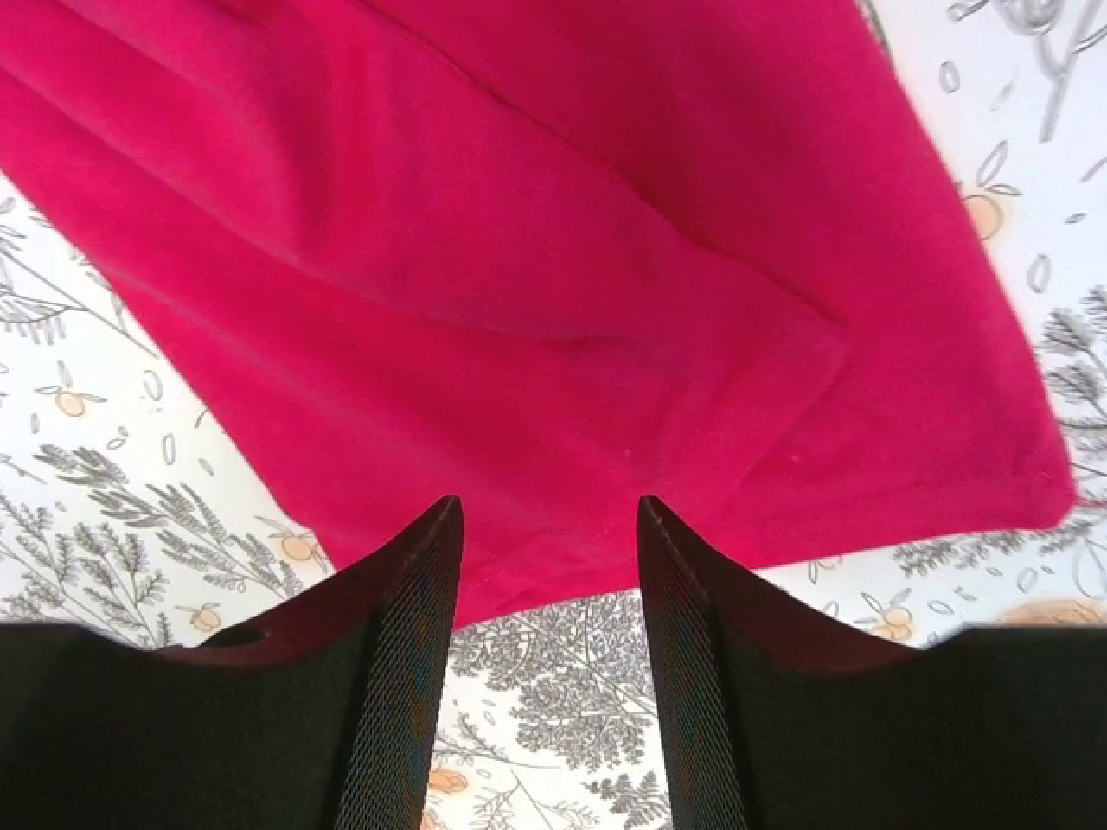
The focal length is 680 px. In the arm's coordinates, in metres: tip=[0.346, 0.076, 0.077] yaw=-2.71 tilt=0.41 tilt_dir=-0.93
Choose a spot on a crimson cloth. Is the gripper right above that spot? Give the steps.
Crimson cloth: pixel (550, 260)
Spot straight below the gripper: (569, 389)
Gap right in the image ~ -0.005 m
Gap up in the image ~ 0.042 m
Image right, in the arm's axes = (cos(yaw), sin(yaw)) = (cos(-2.71), sin(-2.71)) = (-0.908, -0.418)
Image up, in the arm's axes = (-sin(yaw), cos(yaw)) = (0.418, -0.908)
Move = gap right * image right + gap up * image up = -0.005 * (-0.908, -0.418) + 0.042 * (0.418, -0.908) = (0.022, -0.036) m
Goal = tip + move = (0.346, 0.076) + (0.022, -0.036) = (0.368, 0.040) m
Distance to move = sqrt(0.022**2 + (-0.036)**2) = 0.042 m
Lined up (within 0.02 m)? 0.042 >= 0.02, so no
